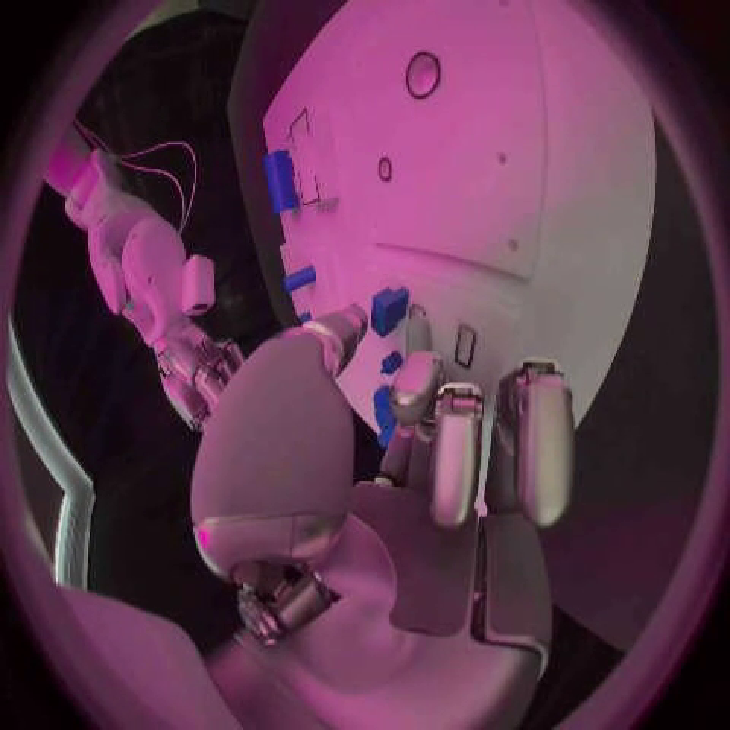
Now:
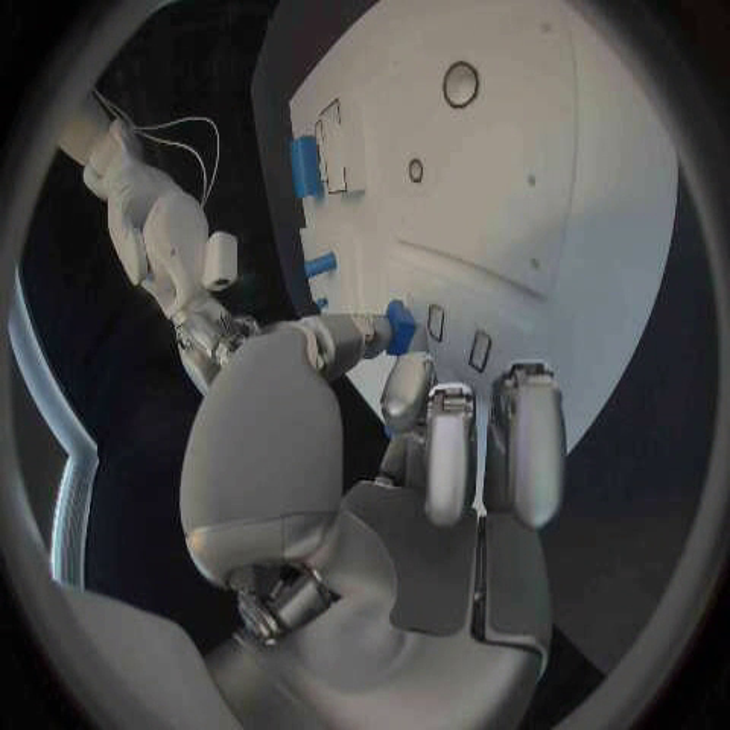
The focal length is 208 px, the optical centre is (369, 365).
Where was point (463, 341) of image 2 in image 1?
[446, 338]
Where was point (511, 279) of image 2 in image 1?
[490, 266]
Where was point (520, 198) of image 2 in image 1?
[493, 180]
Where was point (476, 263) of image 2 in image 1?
[453, 256]
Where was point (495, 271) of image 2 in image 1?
[472, 261]
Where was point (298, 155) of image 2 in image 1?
[273, 170]
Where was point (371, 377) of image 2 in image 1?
[360, 382]
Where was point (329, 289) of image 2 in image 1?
[311, 302]
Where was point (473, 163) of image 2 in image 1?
[442, 152]
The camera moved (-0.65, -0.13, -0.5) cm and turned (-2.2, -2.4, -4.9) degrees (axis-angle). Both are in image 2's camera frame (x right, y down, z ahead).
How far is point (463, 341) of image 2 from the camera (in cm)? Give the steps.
Same point in image 1: (446, 338)
Lens distortion: small
With the camera's turn undone = (446, 338) rotated by (2.2, 2.4, 4.9) degrees = (459, 337)
Disparity in x = 459 − 463 = -4 px, too small to triangulate
Estimated depth ≈ 13.0 cm
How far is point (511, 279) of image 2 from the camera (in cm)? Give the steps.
Same point in image 1: (490, 266)
Lens distortion: too large to triangulate
Estimated depth ≈ 8.5 cm
